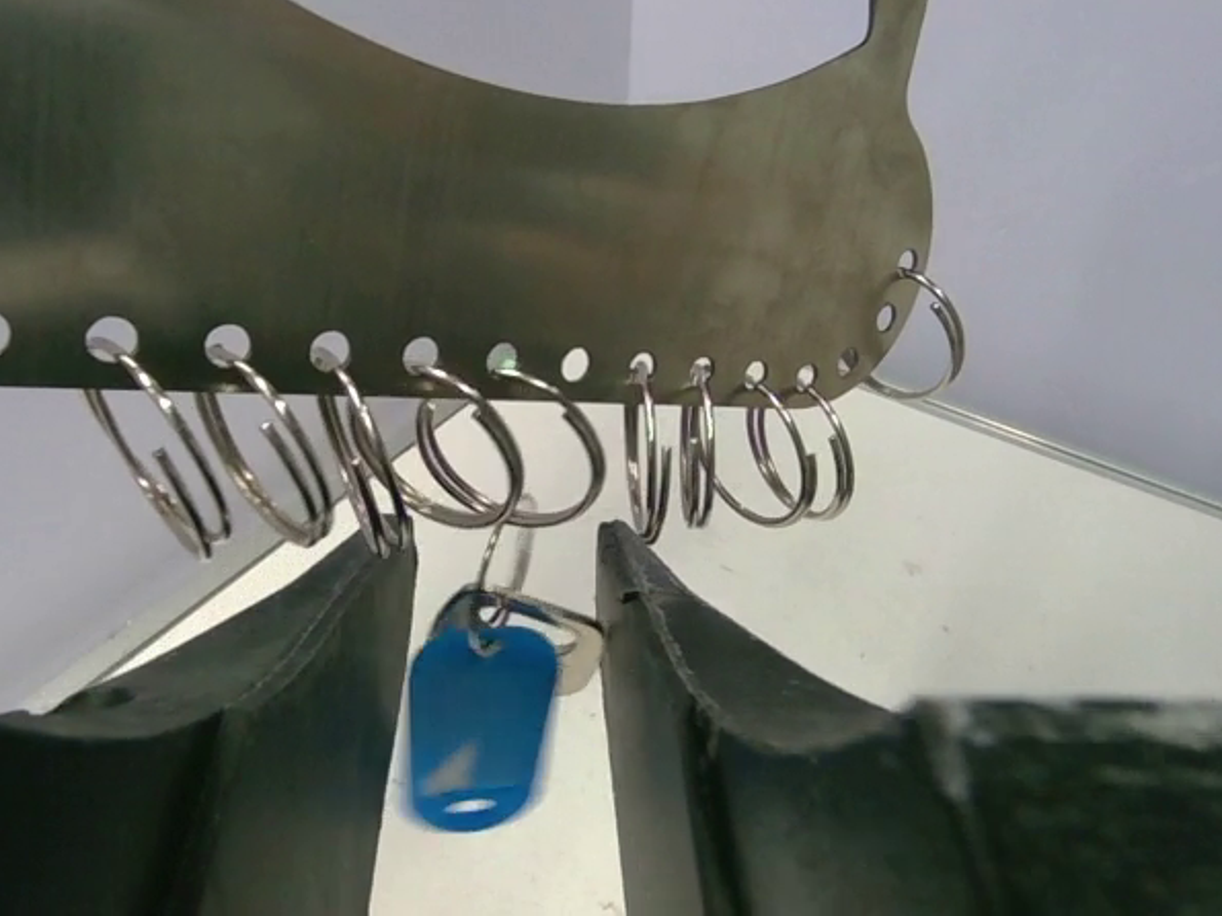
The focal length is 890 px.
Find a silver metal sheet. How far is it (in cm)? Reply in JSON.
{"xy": [40, 126], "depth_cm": 7.2}
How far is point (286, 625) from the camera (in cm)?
9.4
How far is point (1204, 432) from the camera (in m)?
0.700
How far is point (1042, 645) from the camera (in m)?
0.574
